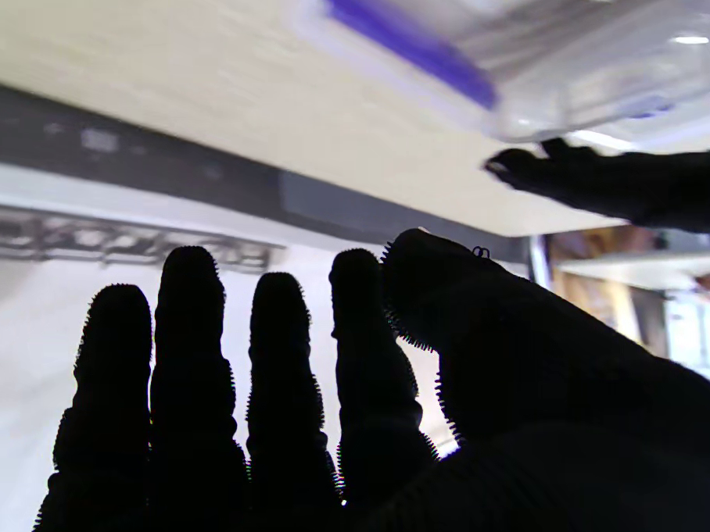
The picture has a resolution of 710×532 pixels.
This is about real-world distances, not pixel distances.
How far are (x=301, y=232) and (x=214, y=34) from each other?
12.84 inches

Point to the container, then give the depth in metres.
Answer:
(568, 69), 0.335 metres

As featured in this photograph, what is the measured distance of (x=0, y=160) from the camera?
309 millimetres

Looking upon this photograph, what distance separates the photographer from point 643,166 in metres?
0.271

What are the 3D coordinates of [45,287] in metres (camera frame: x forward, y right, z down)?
(0.321, -0.253, 0.017)

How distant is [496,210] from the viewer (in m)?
0.789

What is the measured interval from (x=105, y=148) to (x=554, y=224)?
0.813 m

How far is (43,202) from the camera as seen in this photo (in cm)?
33.0

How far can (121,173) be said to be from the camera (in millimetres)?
389

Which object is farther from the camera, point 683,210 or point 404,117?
point 404,117

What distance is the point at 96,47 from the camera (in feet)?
0.903

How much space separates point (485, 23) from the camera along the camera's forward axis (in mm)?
277

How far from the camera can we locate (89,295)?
0.348 m

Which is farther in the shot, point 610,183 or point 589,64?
point 589,64

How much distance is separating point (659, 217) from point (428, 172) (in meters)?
0.328

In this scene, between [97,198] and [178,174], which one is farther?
[178,174]

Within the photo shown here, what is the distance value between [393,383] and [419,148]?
413mm

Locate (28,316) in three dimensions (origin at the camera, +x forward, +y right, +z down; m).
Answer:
(0.307, -0.257, 0.040)
